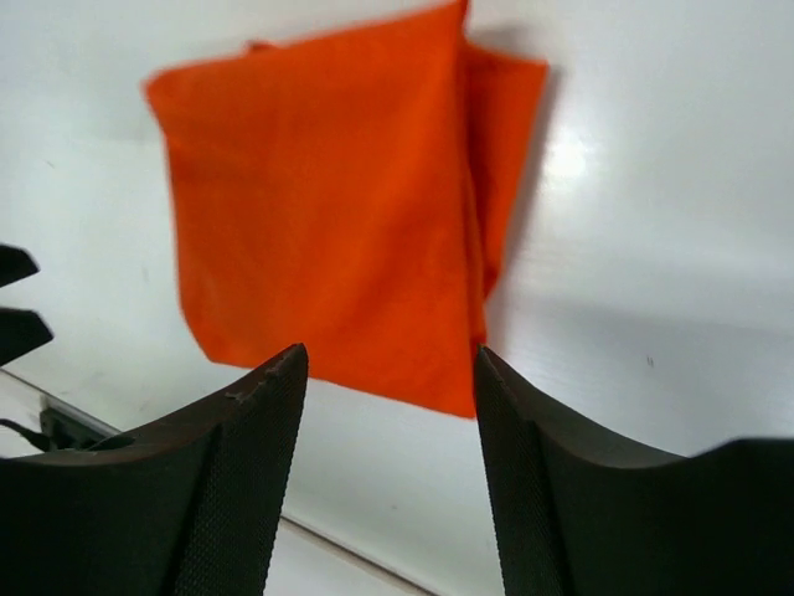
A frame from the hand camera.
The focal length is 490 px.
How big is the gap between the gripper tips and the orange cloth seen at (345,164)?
Around 12.8 centimetres.
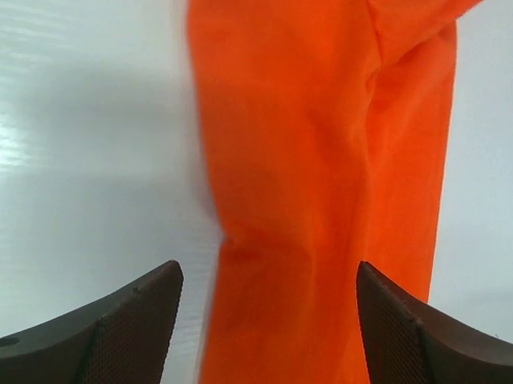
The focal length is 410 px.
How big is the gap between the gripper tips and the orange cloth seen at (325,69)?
Around 12.8 centimetres.
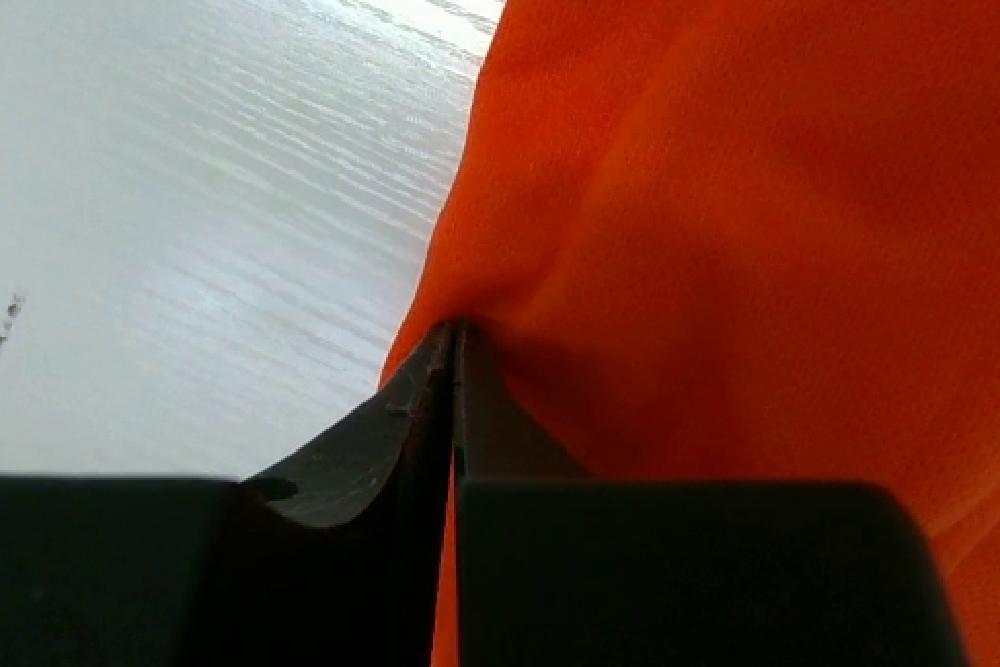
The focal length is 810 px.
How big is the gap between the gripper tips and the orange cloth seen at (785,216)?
Around 6.2 centimetres.
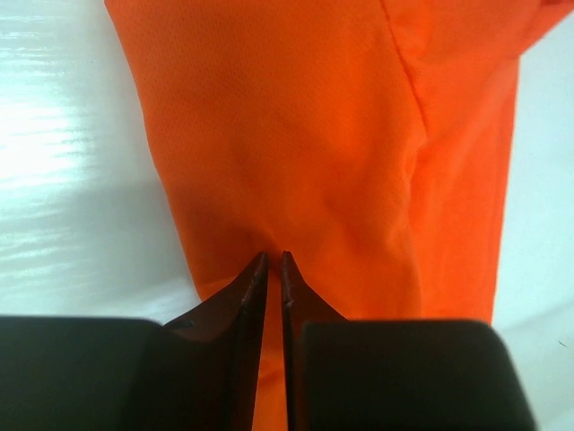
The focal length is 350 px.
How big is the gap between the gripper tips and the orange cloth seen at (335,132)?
Around 5.8 centimetres.
